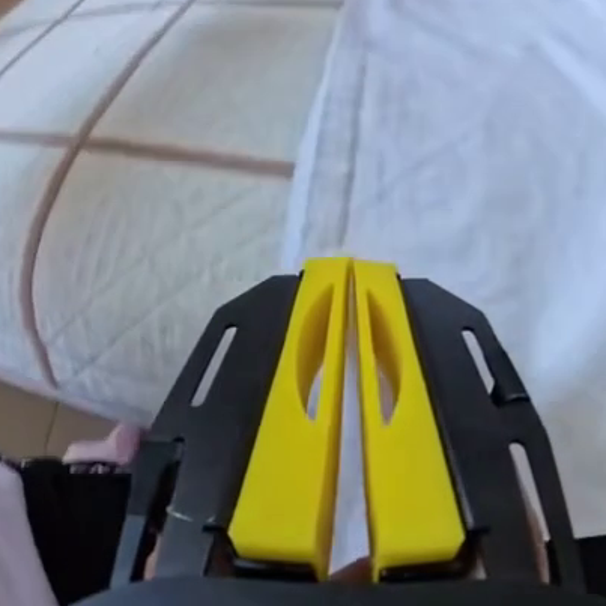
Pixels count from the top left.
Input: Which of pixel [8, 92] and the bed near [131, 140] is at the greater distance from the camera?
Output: pixel [8, 92]
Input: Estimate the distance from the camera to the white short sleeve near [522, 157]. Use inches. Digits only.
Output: 8.0
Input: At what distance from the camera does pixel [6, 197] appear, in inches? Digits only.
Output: 10.7
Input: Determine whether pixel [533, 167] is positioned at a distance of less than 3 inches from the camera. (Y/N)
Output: N
